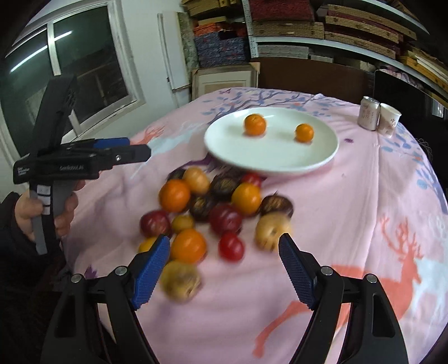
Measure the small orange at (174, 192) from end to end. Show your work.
Physical span ≈ 4.4 cm
Edges: (173, 212), (176, 179)
Span in the image = √((176 − 173)² + (212 − 179)²) = 33 px
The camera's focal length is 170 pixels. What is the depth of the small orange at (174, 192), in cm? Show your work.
Depth = focal length × physical span / span in the image = 170 × 4.4 / 33 = 22.7 cm
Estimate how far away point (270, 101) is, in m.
0.528
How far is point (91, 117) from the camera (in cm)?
91.5
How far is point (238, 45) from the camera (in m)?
1.063
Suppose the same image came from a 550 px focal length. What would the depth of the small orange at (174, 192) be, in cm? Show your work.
Depth = focal length × physical span / span in the image = 550 × 4.4 / 33 = 73.3 cm
